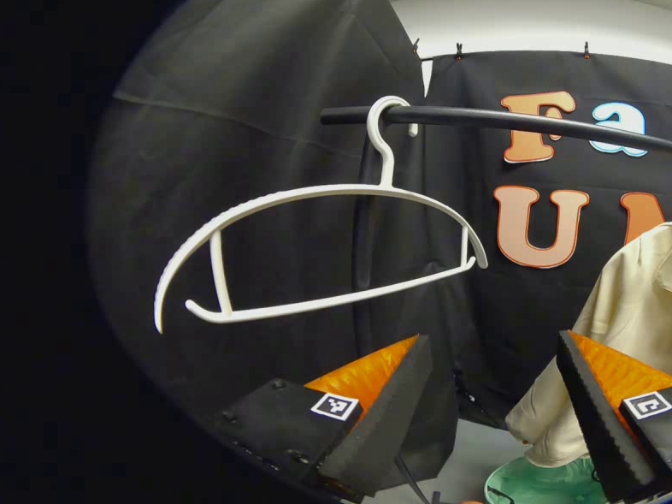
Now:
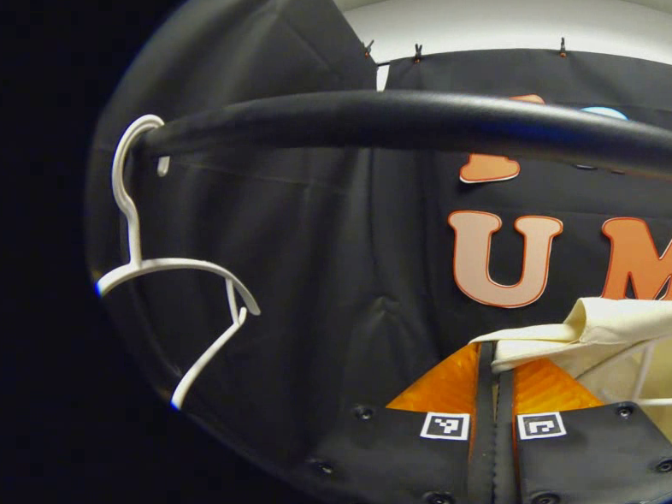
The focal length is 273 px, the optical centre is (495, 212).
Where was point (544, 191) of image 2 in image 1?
[574, 170]
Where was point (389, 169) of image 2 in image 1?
[439, 152]
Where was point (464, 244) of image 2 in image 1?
[507, 213]
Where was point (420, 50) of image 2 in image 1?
[460, 49]
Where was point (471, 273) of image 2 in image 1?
[512, 238]
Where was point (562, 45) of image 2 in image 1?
[585, 48]
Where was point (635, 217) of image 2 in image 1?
[648, 193]
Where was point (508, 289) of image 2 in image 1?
[543, 252]
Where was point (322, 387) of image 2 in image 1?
[378, 342]
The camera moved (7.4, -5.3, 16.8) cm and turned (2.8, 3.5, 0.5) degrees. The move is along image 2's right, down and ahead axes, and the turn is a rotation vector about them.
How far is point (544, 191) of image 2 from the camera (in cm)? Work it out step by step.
Match in image 1: (574, 170)
Lens distortion: too large to triangulate
Depth by eye ≈ 77.2 cm
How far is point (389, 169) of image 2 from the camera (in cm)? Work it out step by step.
Match in image 1: (439, 152)
Lens distortion: too large to triangulate
Depth by eye ≈ 87.0 cm
